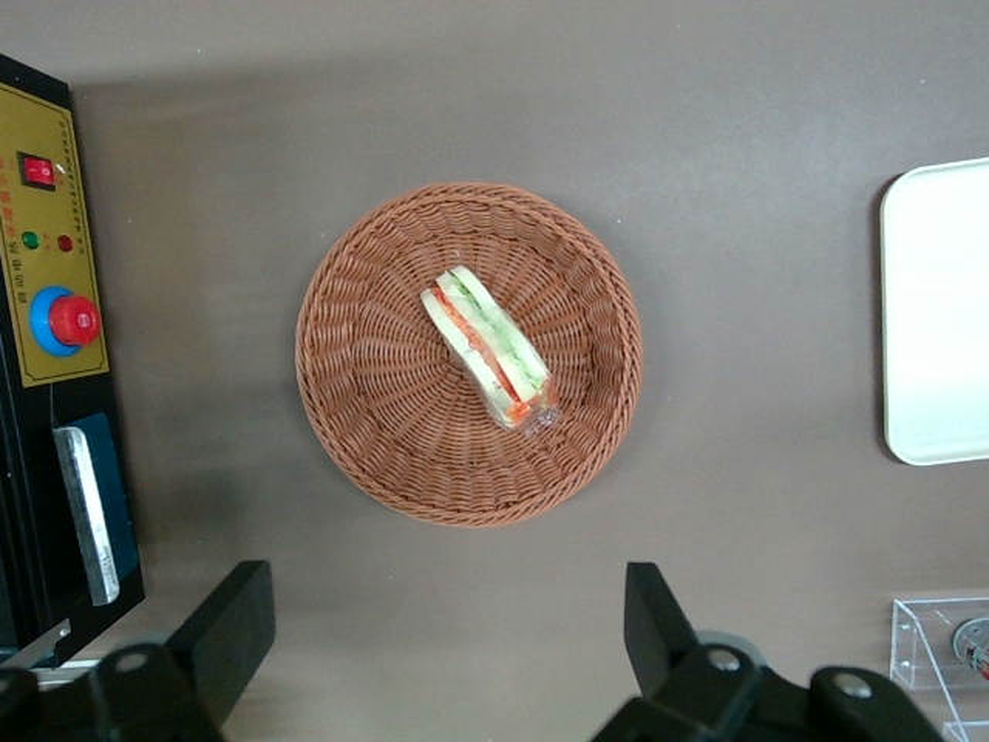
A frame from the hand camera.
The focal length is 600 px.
If the basket at (396, 413) and the sandwich were each packed in a box cut exactly to size, which box would the sandwich go into, the smaller box or the bigger box?
the smaller box
Along a one-metre shelf, which could you line up fewer of, end to end: the basket at (396, 413) or the sandwich?
the basket
